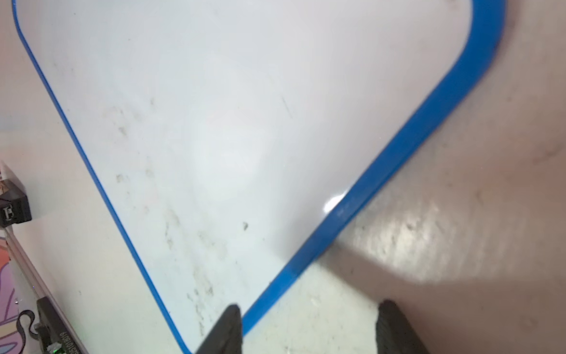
Q: How much depth separates point <387, 332> from point <65, 288> (centimetres)? Number only.
A: 30.0
Q: Say the depth of point <151, 161>. In centimetres, please. Number only.
A: 17.9
Q: Depth order question: does point <250, 258> come after point <370, 202> going away from the camera? Return a boolean.
A: True
Q: Estimate how far from the lens point <185, 52> is. In centimetres, please. Number only.
A: 13.2
